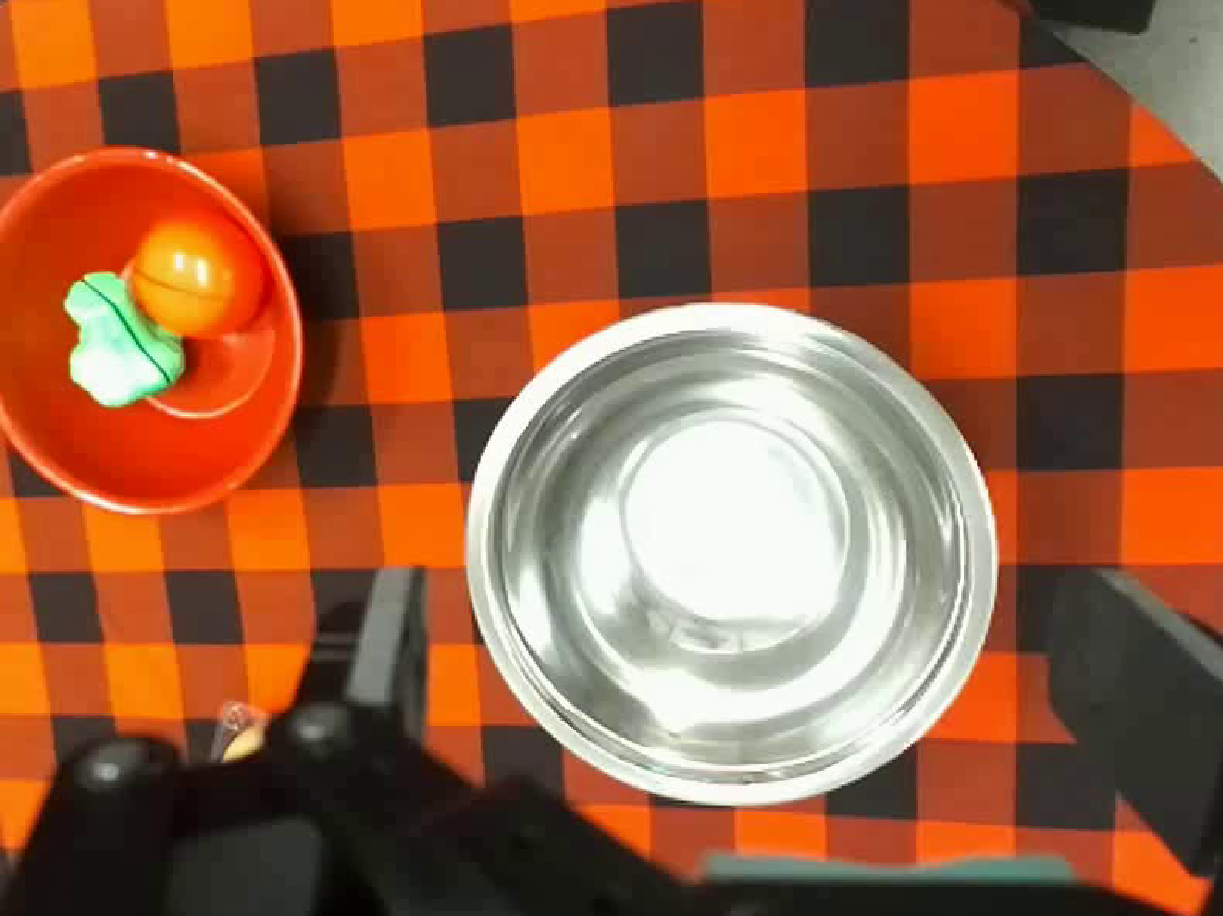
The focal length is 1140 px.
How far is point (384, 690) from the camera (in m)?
0.124
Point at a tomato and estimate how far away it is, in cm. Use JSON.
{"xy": [200, 274], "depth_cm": 49.7}
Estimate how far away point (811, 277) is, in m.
0.479
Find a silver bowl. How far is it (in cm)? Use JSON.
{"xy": [733, 540], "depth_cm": 50.2}
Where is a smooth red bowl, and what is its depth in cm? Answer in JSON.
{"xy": [71, 426], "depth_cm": 53.0}
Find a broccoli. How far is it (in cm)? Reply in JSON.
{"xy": [121, 341], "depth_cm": 50.7}
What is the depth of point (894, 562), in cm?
46.6
